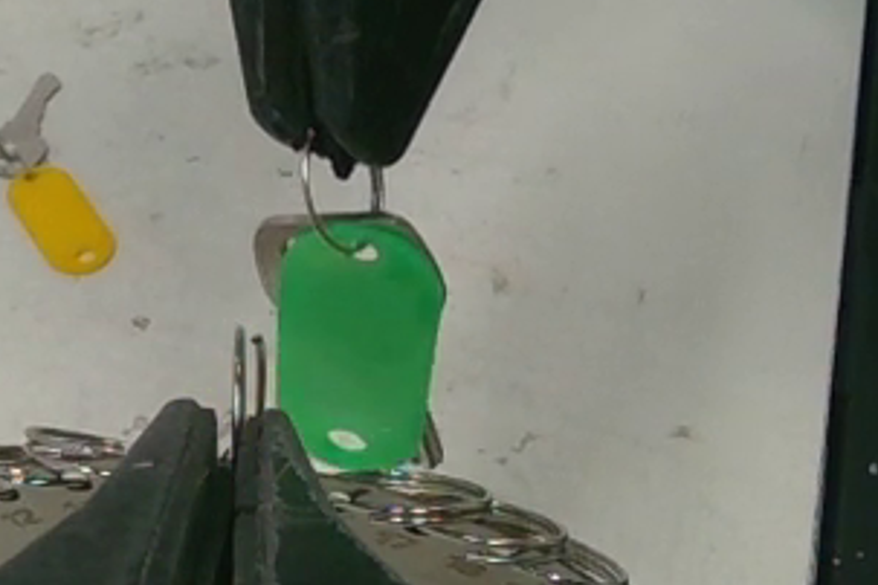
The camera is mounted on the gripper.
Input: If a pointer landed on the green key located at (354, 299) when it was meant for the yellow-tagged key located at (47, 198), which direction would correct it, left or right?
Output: Left.
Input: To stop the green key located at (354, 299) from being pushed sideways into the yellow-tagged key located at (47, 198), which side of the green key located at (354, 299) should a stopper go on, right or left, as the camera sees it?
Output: Left.
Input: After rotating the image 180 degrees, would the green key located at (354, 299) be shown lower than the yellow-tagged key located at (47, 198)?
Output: No.
